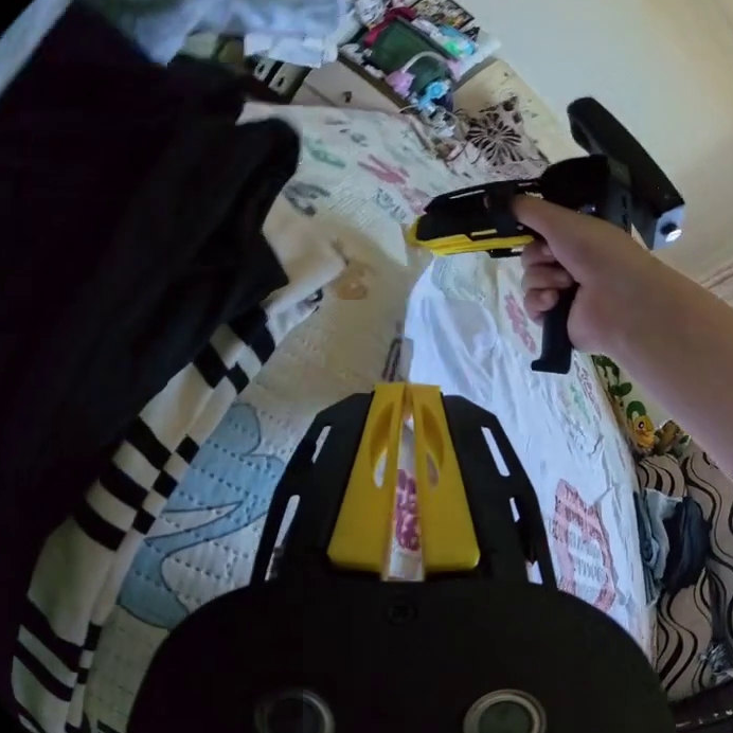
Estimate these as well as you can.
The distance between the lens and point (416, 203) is 49 centimeters.
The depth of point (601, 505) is 41 centimeters.
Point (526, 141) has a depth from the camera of 120 centimeters.
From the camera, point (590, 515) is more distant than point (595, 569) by 7 centimeters.
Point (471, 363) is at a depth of 33 centimeters.
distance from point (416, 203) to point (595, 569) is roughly 69 centimeters
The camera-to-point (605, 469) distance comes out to 51 centimeters.
